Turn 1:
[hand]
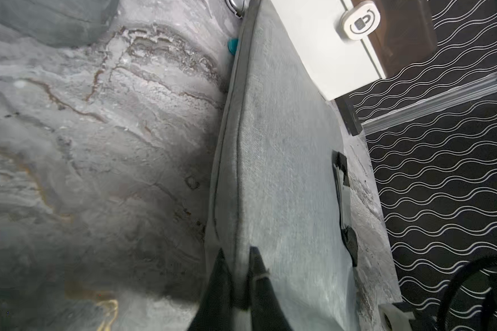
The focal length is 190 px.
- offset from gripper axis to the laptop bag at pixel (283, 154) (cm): right by 4.0 and up by 0.4
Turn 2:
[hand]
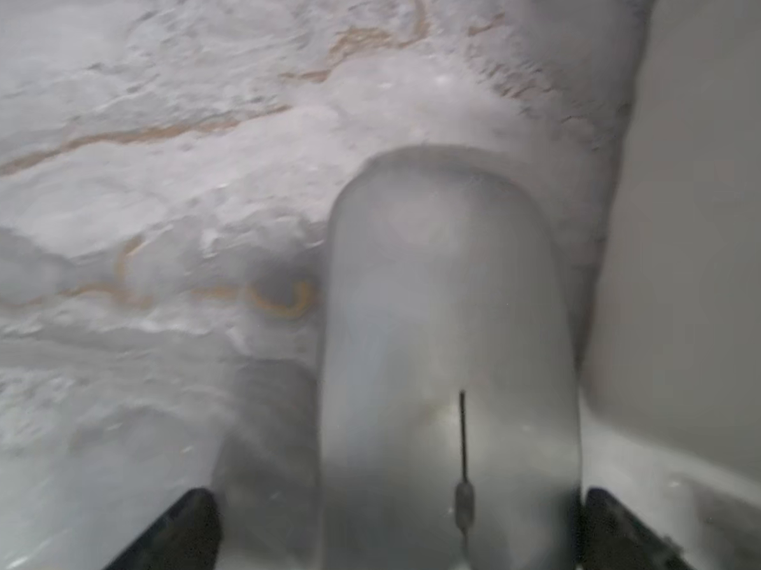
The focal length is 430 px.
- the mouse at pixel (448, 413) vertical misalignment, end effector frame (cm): up by 2.8
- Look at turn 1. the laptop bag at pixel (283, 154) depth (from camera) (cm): 18.9
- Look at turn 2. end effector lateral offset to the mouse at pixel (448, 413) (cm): right by 0.9
